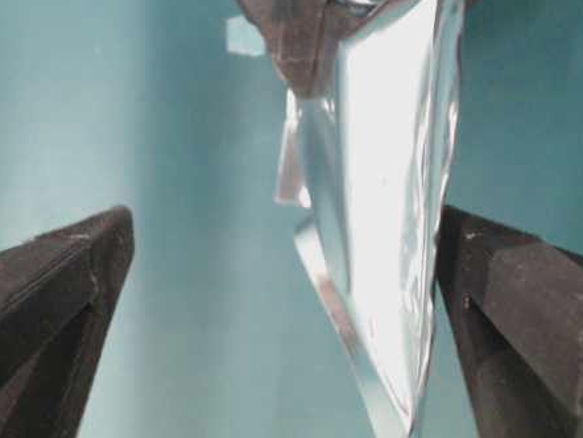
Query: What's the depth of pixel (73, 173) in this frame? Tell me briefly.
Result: I'd estimate 28.8 cm.
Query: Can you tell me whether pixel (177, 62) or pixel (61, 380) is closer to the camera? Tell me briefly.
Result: The nearer one is pixel (61, 380).
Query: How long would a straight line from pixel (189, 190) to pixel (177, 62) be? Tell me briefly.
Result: roughly 4.5 cm
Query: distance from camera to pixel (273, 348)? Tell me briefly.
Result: I'd estimate 32.0 cm.
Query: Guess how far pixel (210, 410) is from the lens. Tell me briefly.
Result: 33.1 cm.
